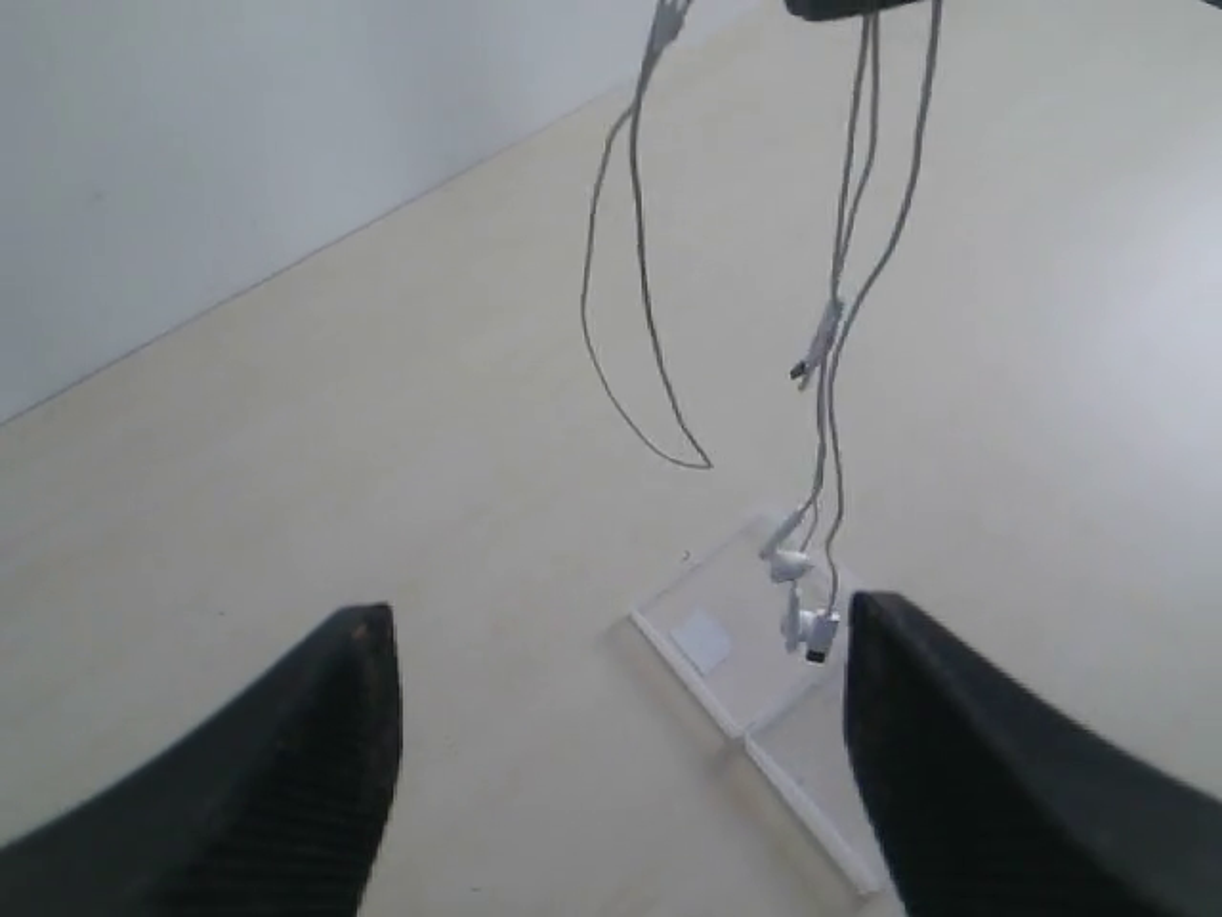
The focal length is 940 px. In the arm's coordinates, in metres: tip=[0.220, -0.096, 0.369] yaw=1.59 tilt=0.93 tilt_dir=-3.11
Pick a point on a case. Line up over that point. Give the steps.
Case: at (743, 591)
Spot straight below the gripper: below the picture
Gap right in the picture ≈ 0.071 m
Gap up in the picture ≈ 0.173 m
Picture right, in the arm's axes = (cos(yaw), sin(yaw)) = (cos(1.59), sin(1.59)) = (-0.019, 1.000)
Picture up, in the arm's axes = (-sin(yaw), cos(yaw)) = (-1.000, -0.019)
Move = gap right × picture right + gap up × picture up = 0.071 × (-0.019, 1.000) + 0.173 × (-1.000, -0.019) = (-0.174, 0.068) m
Goal = tip + move = (0.220, -0.096) + (-0.174, 0.068) = (0.046, -0.028) m
Length of the move = √((-0.174)² + 0.068²) = 0.187 m
Already lined up (within 0.02 m)? 0.187 ≥ 0.02, so no
